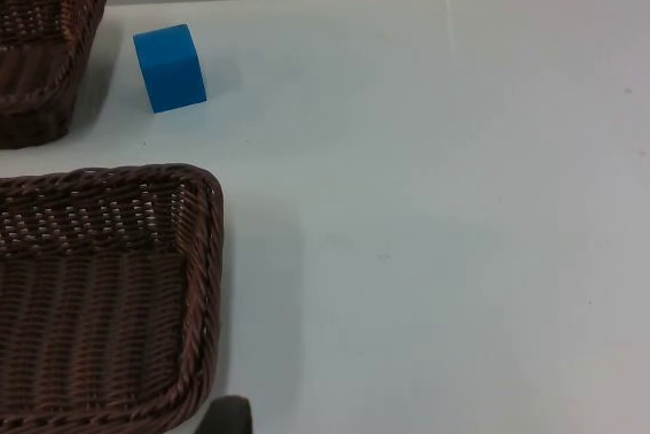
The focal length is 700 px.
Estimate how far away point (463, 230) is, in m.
0.502
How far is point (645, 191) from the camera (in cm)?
50.9
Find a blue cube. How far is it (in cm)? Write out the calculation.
Location: (169, 68)
Endpoints: (161, 29), (179, 107)
Apparent span = √((179 − 161)² + (107 − 29)²) = 80 px
Actual span ≈ 6.7 cm
Distance from the camera = focal length × actual span ÷ apparent span = 700 × 6.7 ÷ 80 = 58.6 cm
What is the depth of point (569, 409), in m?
0.408
